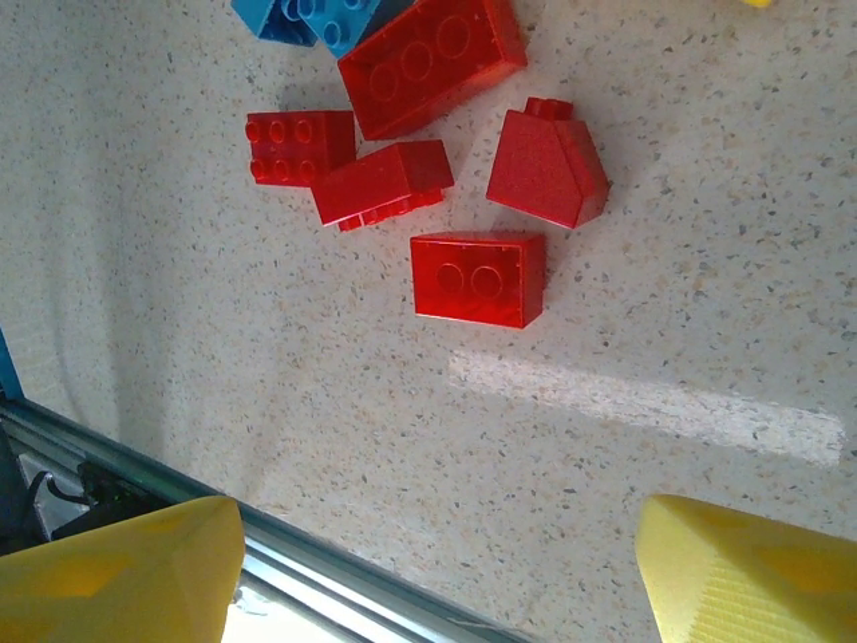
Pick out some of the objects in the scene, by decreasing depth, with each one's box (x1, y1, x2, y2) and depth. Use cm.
- blue toy brick: [0, 330, 23, 399]; 64.5 cm
- red toy brick: [245, 111, 356, 186]; 22.7 cm
- red toy brick: [411, 232, 546, 328]; 19.2 cm
- red toy brick: [312, 139, 454, 232]; 19.1 cm
- red toy brick: [339, 0, 526, 139]; 17.7 cm
- red toy brick: [486, 98, 609, 229]; 16.0 cm

